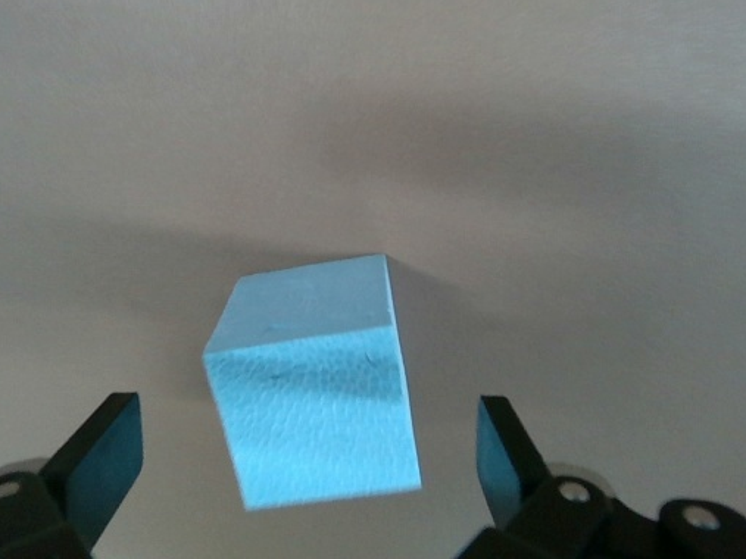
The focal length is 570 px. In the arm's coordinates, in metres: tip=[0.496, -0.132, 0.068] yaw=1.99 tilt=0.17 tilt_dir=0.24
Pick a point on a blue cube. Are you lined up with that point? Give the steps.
Blue cube: pixel (311, 399)
Spot straight below the gripper: (312, 400)
Offset right in the picture ≈ 0.000 m
Offset up in the picture ≈ 0.000 m
Picture right, in the arm's axes = (cos(yaw), sin(yaw)) = (cos(1.99), sin(1.99)) = (-0.407, 0.913)
Picture up, in the arm's axes = (-sin(yaw), cos(yaw)) = (-0.913, -0.407)
Move = offset right × picture right + offset up × picture up = 0.000 × (-0.407, 0.913) + 0.000 × (-0.913, -0.407) = (0.000, 0.000) m
Goal = tip + move = (0.496, -0.132) + (0.000, 0.000) = (0.496, -0.132) m
Length of the move = √(0.000² + 0.000²) = 0.000 m
Lined up (within 0.02 m)? 0.000 < 0.02, so yes
